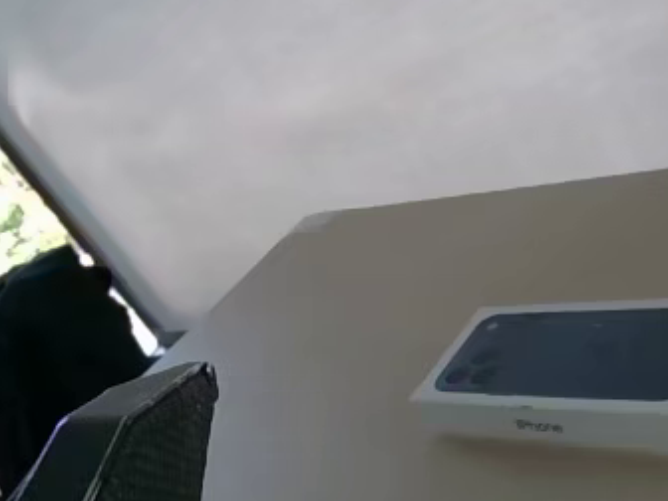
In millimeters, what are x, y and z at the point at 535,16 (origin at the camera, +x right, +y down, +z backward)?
(201, -231, -791)

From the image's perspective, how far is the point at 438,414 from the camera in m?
0.450

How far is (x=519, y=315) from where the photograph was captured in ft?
1.556

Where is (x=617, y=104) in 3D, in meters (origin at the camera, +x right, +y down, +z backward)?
(0.283, -0.145, -0.783)

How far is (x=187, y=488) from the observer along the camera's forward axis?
8.9 centimetres

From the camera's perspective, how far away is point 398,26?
2.960 ft

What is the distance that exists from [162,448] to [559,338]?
0.383m

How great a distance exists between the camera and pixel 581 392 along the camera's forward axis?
389mm

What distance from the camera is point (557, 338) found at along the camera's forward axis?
0.436m

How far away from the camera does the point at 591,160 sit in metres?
0.835

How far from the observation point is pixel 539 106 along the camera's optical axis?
0.842 m

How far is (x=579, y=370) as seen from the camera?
40.3cm

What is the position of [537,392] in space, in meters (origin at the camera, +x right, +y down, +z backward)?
(0.108, 0.075, -0.405)
